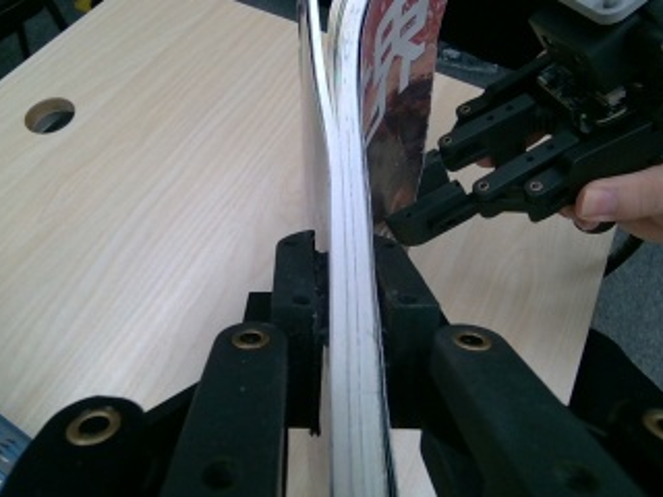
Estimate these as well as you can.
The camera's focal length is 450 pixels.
What distance is the spot at pixel 106,232 from the camera at?

Somewhere near 37 centimetres.

Figure out the depth difference between the spot at pixel 657,295 and the closer spot at pixel 463,429

Estimated 110 centimetres.

How far is it from the spot at pixel 148,249 over to the spot at pixel 463,429?

The distance is about 34 centimetres.

distance camera the spot at pixel 344,408

6 centimetres.

Find the distance between the spot at pixel 643,295 and the camera.

116 centimetres from the camera.

Determine whether the spot at pixel 156,61 is positioned farther from the camera than the spot at pixel 148,249.

Yes.

Please estimate how far the spot at pixel 156,61 lies from the spot at pixel 344,408.

About 51 centimetres.

